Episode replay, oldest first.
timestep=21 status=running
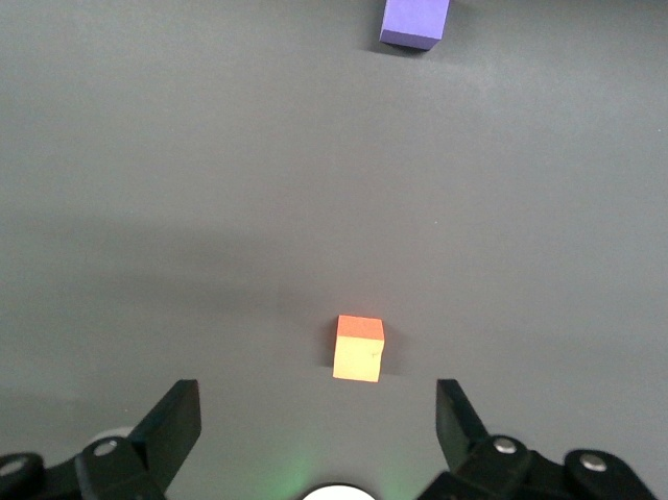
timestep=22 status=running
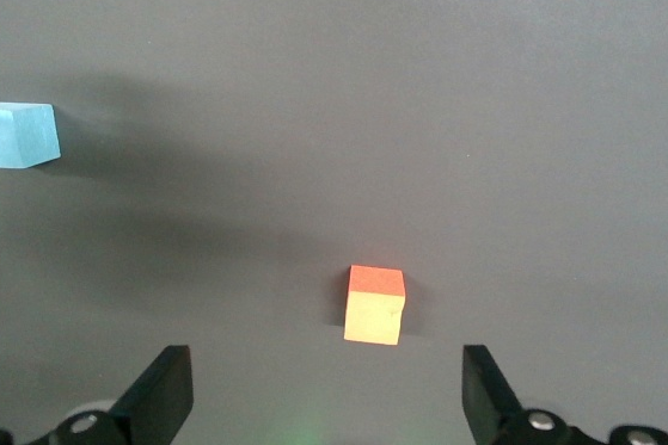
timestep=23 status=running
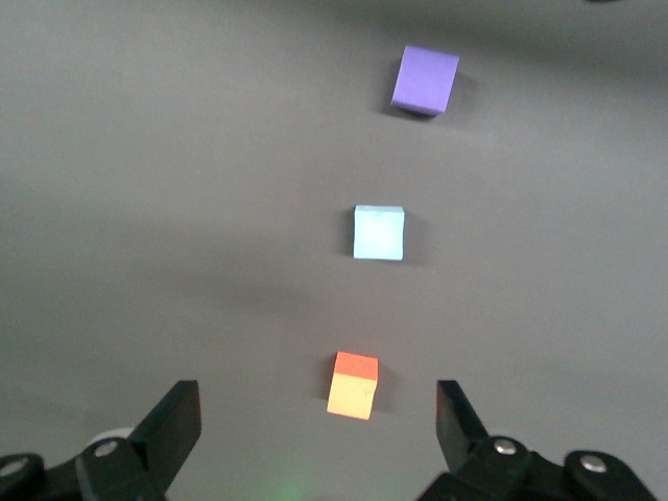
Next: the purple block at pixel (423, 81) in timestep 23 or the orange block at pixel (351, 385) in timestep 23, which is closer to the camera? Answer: Going with the purple block.
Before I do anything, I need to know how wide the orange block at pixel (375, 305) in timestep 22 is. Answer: Best guess: 6.0 cm.
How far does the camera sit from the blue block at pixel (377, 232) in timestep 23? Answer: I'd say 49.6 cm.
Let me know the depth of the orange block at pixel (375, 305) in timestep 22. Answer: It's 49.6 cm away.
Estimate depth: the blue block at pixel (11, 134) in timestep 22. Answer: Its depth is about 45.2 cm.
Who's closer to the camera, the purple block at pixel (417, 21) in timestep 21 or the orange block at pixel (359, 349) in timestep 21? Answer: It's the purple block.
